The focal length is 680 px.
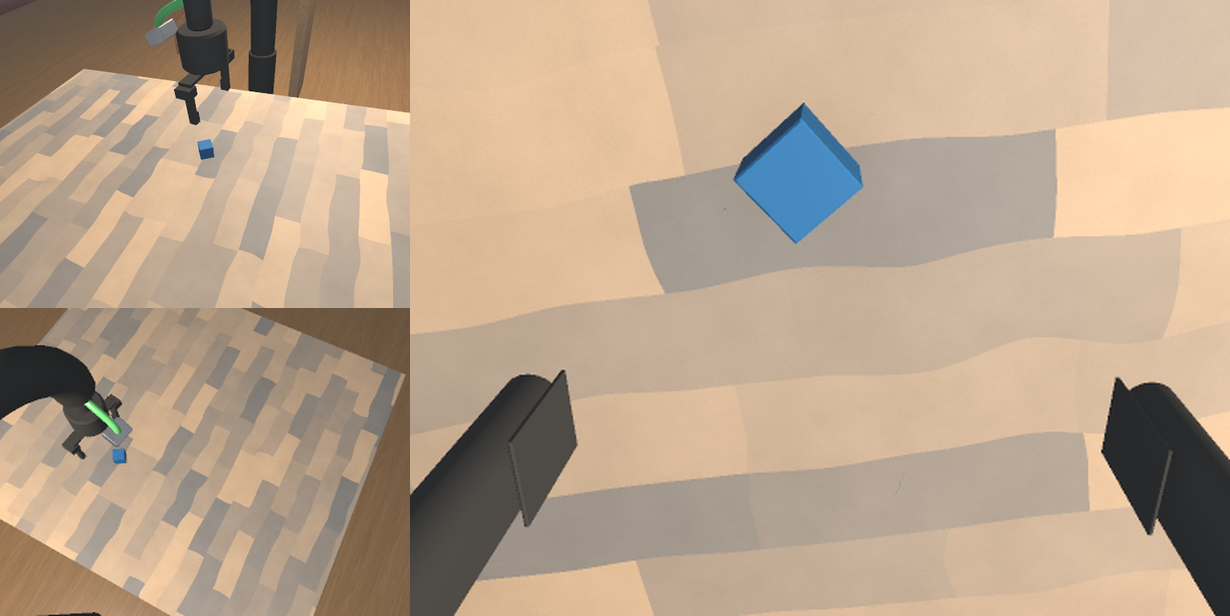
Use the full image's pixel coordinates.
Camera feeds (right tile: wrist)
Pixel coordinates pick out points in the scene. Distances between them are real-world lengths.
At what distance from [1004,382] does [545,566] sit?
22.9cm

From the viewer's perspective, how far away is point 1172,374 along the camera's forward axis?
0.281 m

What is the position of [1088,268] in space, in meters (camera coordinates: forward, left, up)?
(0.261, -0.104, 0.015)

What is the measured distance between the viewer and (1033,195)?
0.814 feet

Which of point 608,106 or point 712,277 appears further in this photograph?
point 712,277

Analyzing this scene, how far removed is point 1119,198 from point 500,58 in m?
0.223

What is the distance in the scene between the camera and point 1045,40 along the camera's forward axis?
224mm

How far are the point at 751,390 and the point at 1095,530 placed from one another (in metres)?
0.174

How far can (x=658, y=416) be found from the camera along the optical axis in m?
0.293

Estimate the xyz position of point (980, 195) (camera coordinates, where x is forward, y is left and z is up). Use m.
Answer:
(0.248, -0.059, 0.042)

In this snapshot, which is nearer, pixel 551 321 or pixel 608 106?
pixel 608 106

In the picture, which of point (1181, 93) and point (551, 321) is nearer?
point (1181, 93)

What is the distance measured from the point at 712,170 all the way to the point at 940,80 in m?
0.086

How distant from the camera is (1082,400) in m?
0.287

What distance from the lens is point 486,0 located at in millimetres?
221

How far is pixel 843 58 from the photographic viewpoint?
8.97 inches

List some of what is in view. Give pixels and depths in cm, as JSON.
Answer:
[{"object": "block", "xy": [798, 175], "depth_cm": 21.6}]

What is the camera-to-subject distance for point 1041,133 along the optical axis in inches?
9.37
